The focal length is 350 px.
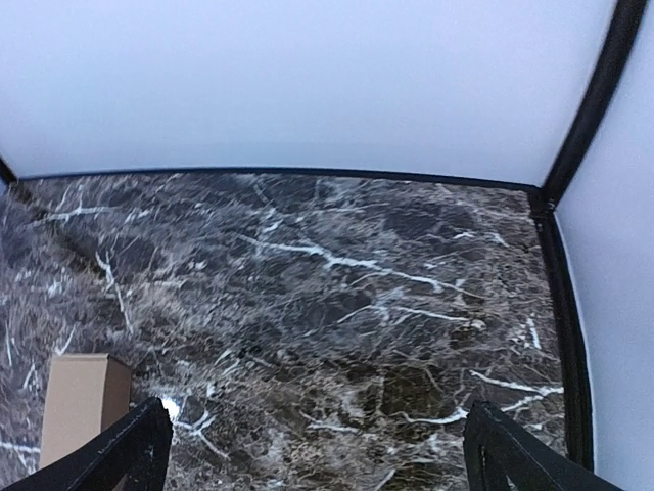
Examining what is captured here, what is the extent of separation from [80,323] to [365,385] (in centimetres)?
38.4

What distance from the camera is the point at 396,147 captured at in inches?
19.25

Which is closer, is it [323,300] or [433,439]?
[433,439]

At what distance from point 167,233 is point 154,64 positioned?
0.812 ft

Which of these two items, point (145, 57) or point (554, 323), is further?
point (145, 57)

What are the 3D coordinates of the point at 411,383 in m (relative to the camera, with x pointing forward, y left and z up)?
(0.331, -0.096, -0.140)

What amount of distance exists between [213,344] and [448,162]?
41.0 centimetres

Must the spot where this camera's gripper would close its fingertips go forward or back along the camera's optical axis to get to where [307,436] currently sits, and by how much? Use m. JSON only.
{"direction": "forward", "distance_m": 0.216}

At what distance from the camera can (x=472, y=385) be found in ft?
1.05

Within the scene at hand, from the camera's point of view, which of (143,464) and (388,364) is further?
(388,364)

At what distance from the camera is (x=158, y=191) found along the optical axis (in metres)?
0.53

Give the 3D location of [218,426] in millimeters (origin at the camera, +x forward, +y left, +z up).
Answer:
(320, 103, -186)

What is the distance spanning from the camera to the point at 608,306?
0.33 metres

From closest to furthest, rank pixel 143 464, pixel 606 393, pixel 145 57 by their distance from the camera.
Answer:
pixel 143 464 → pixel 606 393 → pixel 145 57

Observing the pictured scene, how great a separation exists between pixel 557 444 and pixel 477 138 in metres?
0.40

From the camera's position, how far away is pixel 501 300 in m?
0.37

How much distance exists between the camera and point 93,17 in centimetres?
35.0

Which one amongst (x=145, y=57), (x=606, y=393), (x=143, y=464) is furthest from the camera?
(x=145, y=57)

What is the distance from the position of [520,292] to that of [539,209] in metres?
0.17

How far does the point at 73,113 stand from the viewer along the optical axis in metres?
0.49

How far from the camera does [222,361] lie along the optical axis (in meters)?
0.36

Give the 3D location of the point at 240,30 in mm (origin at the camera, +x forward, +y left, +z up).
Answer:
(370, 95, 267)

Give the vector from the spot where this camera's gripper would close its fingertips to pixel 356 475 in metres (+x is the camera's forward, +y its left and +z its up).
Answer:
(0.190, -0.036, -0.165)

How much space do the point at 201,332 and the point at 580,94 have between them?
1.889ft

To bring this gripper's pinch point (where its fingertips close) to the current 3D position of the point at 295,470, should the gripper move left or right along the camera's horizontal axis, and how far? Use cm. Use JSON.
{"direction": "left", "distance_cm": 2.1}

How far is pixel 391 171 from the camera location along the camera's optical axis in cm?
52.4

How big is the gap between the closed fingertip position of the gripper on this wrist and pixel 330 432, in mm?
254
